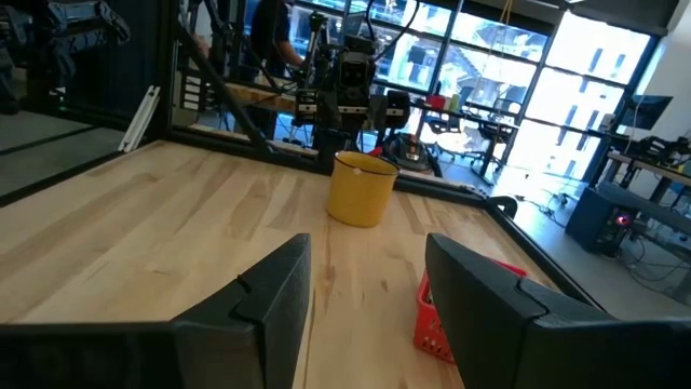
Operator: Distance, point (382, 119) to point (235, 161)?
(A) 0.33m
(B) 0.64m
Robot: A
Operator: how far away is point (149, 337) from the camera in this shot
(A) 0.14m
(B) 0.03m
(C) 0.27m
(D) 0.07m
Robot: B
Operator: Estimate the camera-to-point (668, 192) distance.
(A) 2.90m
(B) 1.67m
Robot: A
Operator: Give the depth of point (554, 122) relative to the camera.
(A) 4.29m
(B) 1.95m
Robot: A
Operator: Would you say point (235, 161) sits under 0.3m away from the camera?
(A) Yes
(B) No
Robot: B
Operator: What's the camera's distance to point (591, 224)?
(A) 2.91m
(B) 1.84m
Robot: A
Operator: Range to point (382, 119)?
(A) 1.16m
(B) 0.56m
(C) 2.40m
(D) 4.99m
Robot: B
